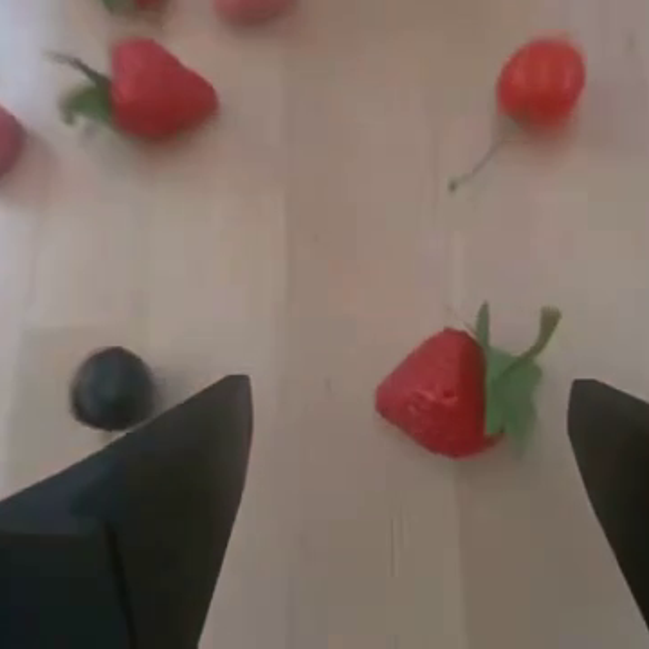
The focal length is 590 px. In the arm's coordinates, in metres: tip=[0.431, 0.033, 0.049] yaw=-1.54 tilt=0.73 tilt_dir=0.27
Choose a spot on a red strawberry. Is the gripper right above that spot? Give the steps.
Red strawberry: pixel (457, 386)
Spot straight below the gripper: (433, 456)
Error right in the image: about 0.007 m
Error up in the image: about 0.016 m
Image right, in the arm's axes = (cos(yaw), sin(yaw)) = (cos(-1.54), sin(-1.54)) = (0.031, -1.000)
Image up, in the arm's axes = (-sin(yaw), cos(yaw)) = (1.000, 0.031)
Move = error right * image right + error up * image up = 0.007 * (0.031, -1.000) + 0.016 * (1.000, 0.031) = (0.016, -0.007) m
New position = tip + move = (0.431, 0.033) + (0.016, -0.007) = (0.447, 0.026) m
Length of the move = sqrt(0.016^2 + (-0.007)^2) = 0.017 m
Lined up (within 0.02 m)? 0.017 < 0.02, so yes
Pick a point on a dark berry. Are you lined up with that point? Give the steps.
Dark berry: pixel (114, 386)
Spot straight below the gripper: (433, 456)
Error right in the image: about -0.088 m
Error up in the image: about 0.020 m
Image right, in the arm's axes = (cos(yaw), sin(yaw)) = (cos(-1.54), sin(-1.54)) = (0.031, -1.000)
Image up, in the arm's axes = (-sin(yaw), cos(yaw)) = (1.000, 0.031)
Move = error right * image right + error up * image up = -0.088 * (0.031, -1.000) + 0.020 * (1.000, 0.031) = (0.017, 0.089) m
New position = tip + move = (0.431, 0.033) + (0.017, 0.089) = (0.448, 0.122) m
Length of the move = sqrt(0.017^2 + 0.089^2) = 0.091 m
Lined up (within 0.02 m)? 0.091 >= 0.02, so no
